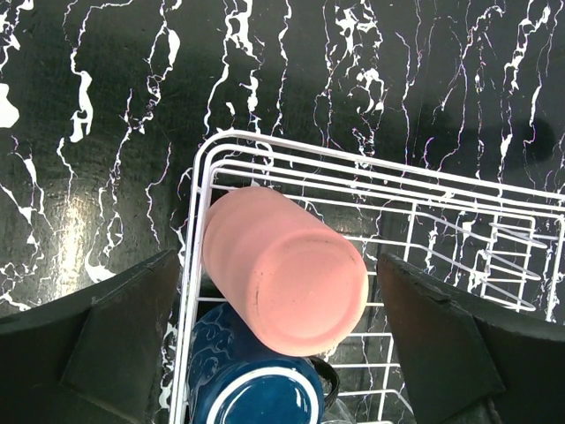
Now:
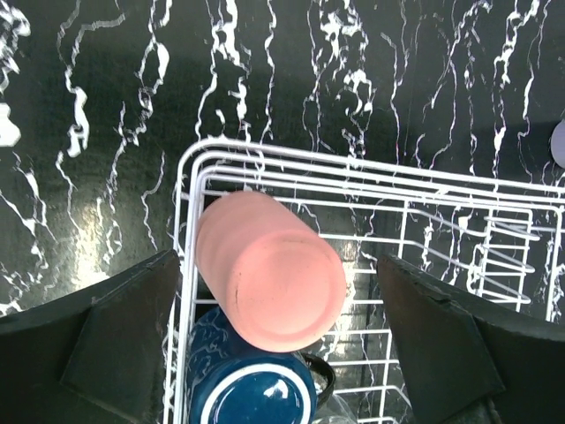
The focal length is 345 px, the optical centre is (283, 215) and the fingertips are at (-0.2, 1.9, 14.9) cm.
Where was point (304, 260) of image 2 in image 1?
[327, 261]
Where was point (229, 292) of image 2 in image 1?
[248, 293]
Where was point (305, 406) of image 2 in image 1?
[313, 411]
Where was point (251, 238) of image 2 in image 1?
[273, 237]
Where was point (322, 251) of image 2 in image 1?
[347, 252]
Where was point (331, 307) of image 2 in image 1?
[352, 311]
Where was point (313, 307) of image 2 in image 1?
[334, 311]
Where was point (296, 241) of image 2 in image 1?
[320, 241]
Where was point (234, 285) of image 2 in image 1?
[255, 286]
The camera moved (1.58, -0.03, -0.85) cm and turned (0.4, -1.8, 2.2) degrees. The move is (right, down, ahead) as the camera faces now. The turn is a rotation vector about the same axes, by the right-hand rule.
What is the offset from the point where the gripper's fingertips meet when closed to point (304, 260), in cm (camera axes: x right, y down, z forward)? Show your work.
In image 1: (327, 261)
Lens distortion: small
Without the rotation = (327, 261) rotated by (-0.4, 1.8, -2.2) degrees = (340, 262)
Shift in x = 340 - 304 = 36 px
Pixels from centre = 340 - 283 = 57 px
Depth = (focal length · move right - pixels from centre · move ahead) / shift = (345 · 1.58 - 57 · (-0.85)) / 36 = (545.1 - (-48.45)) / 36 = 593.55 / 36 = 16.5 cm
Right of the camera = (x - centre x) · depth / focal length = (304 - 283) · 16.5 / 345 = 1.0 cm
Down from the camera = (y - centre y) · depth / focal length = (260 - 215) · 16.5 / 345 = 2.2 cm
Offset = (right, down, depth) - fingertips = (1.0, 2.2, 16.5) - (-0.2, 1.9, 14.9) = (1.2, 0.3, 1.6) cm
Between the fingers? maybe
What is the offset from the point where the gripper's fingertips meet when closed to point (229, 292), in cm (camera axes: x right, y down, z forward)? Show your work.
In image 1: (248, 293)
Lens distortion: small
Without the rotation = (248, 293) rotated by (-0.4, 1.8, -2.2) degrees = (262, 296)
Shift in x = 262 - 229 = 33 px
Pixels from centre = 262 - 283 = -21 px
Depth = (focal length · move right - pixels from centre · move ahead) / shift = (345 · 1.58 - (-21) · (-0.85)) / 33 = (545.1 - 17.85) / 33 = 527.25 / 33 = 16.0 cm
Right of the camera = (x - centre x) · depth / focal length = (229 - 283) · 16.0 / 345 = -2.5 cm
Down from the camera = (y - centre y) · depth / focal length = (292 - 215) · 16.0 / 345 = 3.6 cm
Offset = (right, down, depth) - fingertips = (-2.5, 3.6, 16.0) - (-0.2, 1.9, 14.9) = (-2.3, 1.7, 1.1) cm
Between the fingers? no
